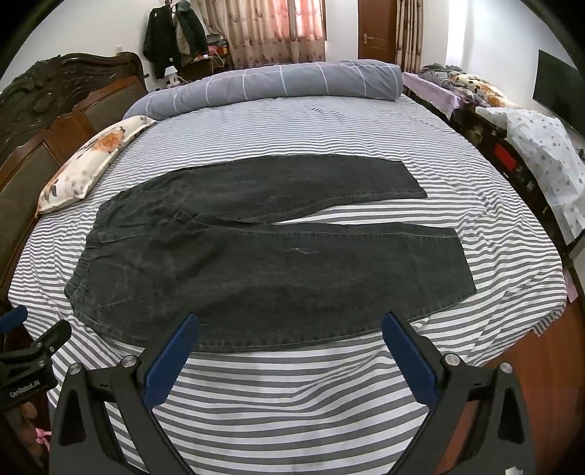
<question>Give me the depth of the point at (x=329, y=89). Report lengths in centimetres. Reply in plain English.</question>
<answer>Roughly 86.9cm from the viewpoint.</answer>
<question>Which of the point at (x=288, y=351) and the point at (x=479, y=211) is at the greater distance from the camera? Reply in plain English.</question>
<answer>The point at (x=479, y=211) is more distant.</answer>
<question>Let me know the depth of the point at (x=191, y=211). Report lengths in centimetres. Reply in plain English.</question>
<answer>I'd say 37.7cm.</answer>
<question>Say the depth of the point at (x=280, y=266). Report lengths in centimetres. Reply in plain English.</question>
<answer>That's 32.8cm.</answer>
